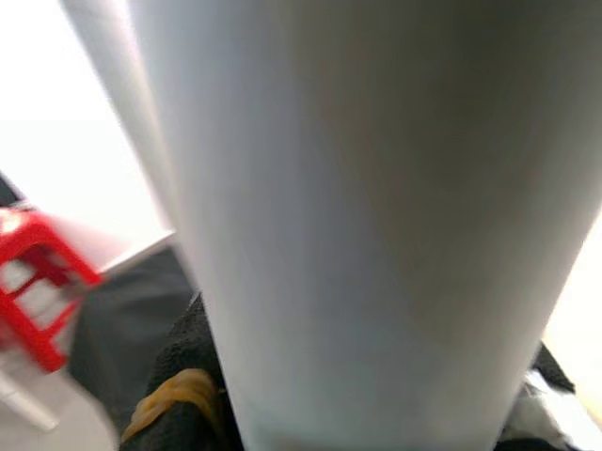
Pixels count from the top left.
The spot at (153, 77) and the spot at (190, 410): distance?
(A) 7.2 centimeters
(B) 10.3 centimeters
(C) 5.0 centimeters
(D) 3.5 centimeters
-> C
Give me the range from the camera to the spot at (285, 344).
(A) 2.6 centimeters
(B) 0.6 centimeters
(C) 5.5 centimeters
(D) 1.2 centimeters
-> C
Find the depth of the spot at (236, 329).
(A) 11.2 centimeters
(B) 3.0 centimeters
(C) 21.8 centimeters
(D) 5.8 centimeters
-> D
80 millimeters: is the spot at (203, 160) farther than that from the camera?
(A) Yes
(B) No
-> B
